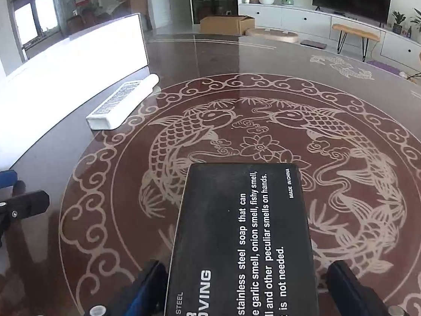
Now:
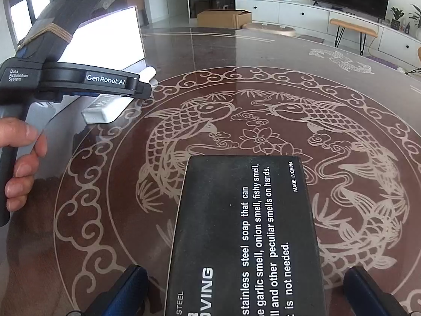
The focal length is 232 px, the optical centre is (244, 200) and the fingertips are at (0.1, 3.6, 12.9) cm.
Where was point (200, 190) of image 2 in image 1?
[200, 197]
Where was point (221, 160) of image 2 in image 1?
[221, 167]
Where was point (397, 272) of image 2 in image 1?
[394, 276]
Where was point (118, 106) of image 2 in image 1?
[122, 113]
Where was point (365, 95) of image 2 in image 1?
[364, 102]
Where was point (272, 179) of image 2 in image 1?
[269, 186]
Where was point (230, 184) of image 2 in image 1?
[229, 191]
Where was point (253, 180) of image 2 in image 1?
[251, 187]
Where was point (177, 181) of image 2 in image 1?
[179, 187]
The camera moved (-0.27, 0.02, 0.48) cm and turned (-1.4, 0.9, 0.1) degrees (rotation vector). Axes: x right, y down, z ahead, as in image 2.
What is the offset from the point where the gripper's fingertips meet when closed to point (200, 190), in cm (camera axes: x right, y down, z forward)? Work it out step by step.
In image 1: (200, 197)
Lens distortion: small
Corrected for the turn = (200, 197) rotated by (1.4, -0.9, -0.1) degrees = (196, 191)
Shift in x = 196 − 200 = -4 px, too small to triangulate
Estimated depth ≈ 11.8 cm
Right of the camera = (x − centre x) × depth / focal length = (200 − 244) × 11.8 / 232 = -2.2 cm
Down from the camera = (y − centre y) × depth / focal length = (190 − 200) × 11.8 / 232 = -0.5 cm
Offset = (right, down, depth) − fingertips = (-2.2, -0.5, 11.8) − (0.1, 3.6, 12.9) = (-2.3, -4.1, -1.1) cm
Between the fingers? no
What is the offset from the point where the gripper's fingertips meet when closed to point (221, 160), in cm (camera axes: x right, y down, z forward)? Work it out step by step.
In image 1: (221, 167)
Lens distortion: small
Corrected for the turn = (221, 167) rotated by (1.4, -0.9, -0.1) degrees = (217, 161)
Shift in x = 217 − 221 = -4 px, too small to triangulate
Estimated depth ≈ 13.3 cm
Right of the camera = (x − centre x) × depth / focal length = (221 − 244) × 13.3 / 232 = -1.3 cm
Down from the camera = (y − centre y) × depth / focal length = (160 − 200) × 13.3 / 232 = -2.3 cm
Offset = (right, down, depth) − fingertips = (-1.3, -2.3, 13.3) − (0.1, 3.6, 12.9) = (-1.4, -5.9, 0.4) cm
Between the fingers? no
